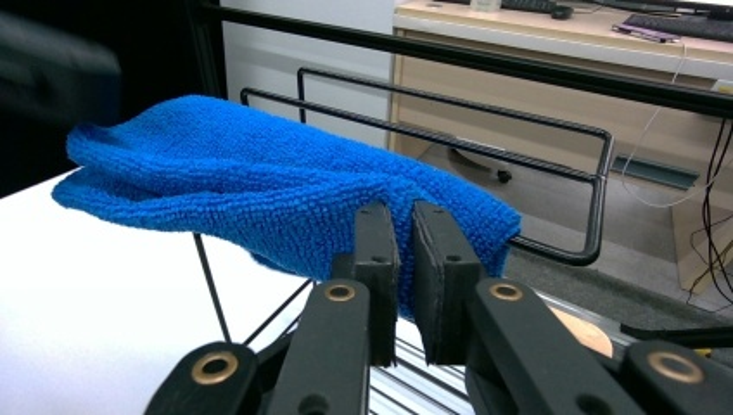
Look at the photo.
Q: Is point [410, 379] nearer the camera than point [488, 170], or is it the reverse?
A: point [410, 379]
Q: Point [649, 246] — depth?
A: 1.45 m
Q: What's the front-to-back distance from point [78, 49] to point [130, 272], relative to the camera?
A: 0.33 m
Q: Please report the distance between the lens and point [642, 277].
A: 1.32 m
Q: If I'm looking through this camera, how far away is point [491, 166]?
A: 1.83 m
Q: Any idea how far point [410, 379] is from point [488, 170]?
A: 1.64 m
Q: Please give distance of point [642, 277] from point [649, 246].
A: 0.20 m
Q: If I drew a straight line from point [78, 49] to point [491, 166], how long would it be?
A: 1.85 m
